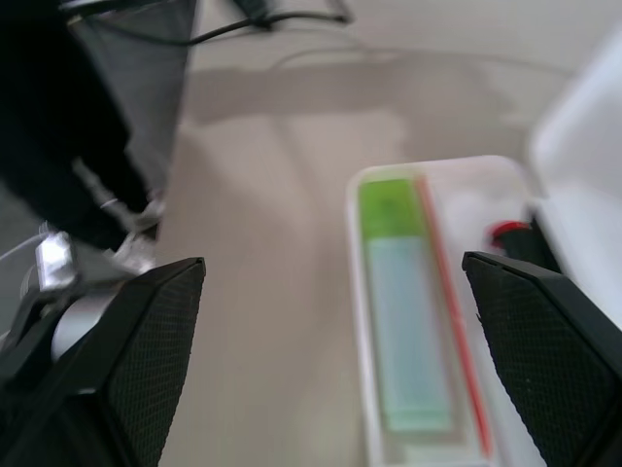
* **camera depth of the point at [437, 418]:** 6 inches
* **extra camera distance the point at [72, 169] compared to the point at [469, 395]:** 25 inches
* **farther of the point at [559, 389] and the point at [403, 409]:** The point at [403, 409]
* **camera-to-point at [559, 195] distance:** 7 inches
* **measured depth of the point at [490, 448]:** 6 inches
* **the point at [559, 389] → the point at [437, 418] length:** 4 inches
